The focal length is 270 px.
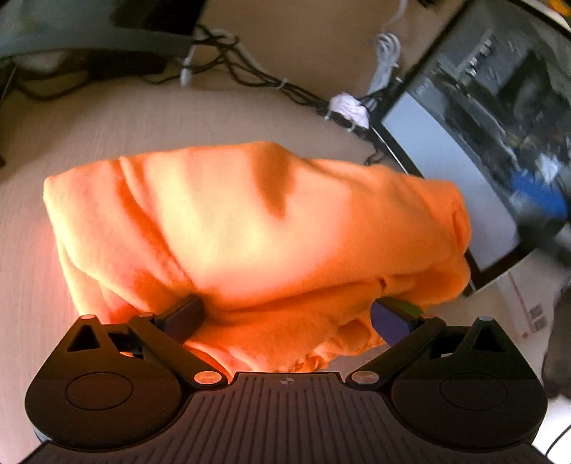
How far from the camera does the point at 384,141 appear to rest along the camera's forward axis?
1.423 feet

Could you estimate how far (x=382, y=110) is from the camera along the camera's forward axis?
0.436m

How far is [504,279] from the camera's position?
39.8 cm

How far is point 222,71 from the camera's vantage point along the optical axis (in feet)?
1.104

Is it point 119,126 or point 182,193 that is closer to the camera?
point 182,193

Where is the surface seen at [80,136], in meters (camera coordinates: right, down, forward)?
(-0.187, -0.094, 0.179)

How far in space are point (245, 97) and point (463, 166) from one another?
0.331 metres

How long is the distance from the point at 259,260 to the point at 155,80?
30.3 centimetres

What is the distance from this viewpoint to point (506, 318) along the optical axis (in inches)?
14.39

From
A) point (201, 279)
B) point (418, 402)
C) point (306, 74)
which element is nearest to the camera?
point (418, 402)

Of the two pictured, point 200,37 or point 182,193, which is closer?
point 182,193

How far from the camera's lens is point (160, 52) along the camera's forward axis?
149mm

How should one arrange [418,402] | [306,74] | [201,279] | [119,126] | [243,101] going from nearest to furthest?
[418,402] → [201,279] → [119,126] → [243,101] → [306,74]

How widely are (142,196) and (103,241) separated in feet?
0.093

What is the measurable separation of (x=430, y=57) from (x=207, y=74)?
0.369 meters

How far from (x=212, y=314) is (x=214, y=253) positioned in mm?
30

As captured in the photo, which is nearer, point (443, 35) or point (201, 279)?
point (201, 279)

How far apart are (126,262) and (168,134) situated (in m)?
0.175

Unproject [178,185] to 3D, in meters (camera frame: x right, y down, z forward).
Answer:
(-0.050, -0.025, 0.117)

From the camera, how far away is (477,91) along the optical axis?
0.280 metres

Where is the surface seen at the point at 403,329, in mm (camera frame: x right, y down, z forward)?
(47, 36, 95)

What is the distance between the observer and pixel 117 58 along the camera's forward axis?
0.225 meters

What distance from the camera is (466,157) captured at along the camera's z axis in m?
0.314
